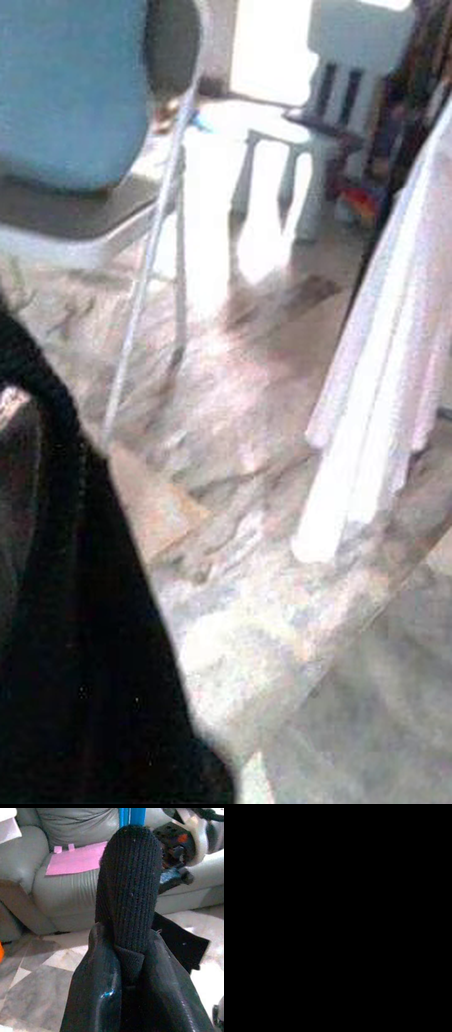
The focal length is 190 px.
Is the camera closer to the surface at (192, 851) than to the surface at (114, 859)? Write 1 for yes and 0 for no. Answer: 0
Is the camera closer to the surface at (199, 851) than to the surface at (59, 944)? Write 1 for yes and 0 for no. Answer: 1
Is the camera closer to the surface at (45, 954) than to the surface at (55, 1008)? Write 1 for yes and 0 for no. Answer: 0
What is the distance between the camera and the surface at (69, 821)? (in metres) Round it. Answer: 1.16 m
If you stretched a string from the surface at (55, 1008) straight to the surface at (199, 851), how long would it be? (in metres) Round it. Answer: 0.91 m
